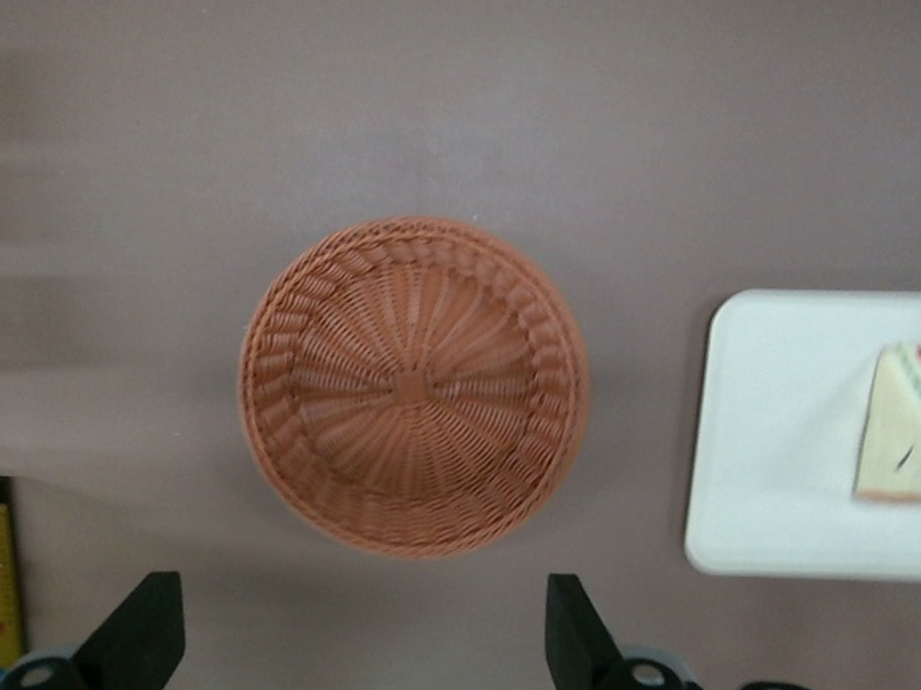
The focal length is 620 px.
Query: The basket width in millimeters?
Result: 291 mm
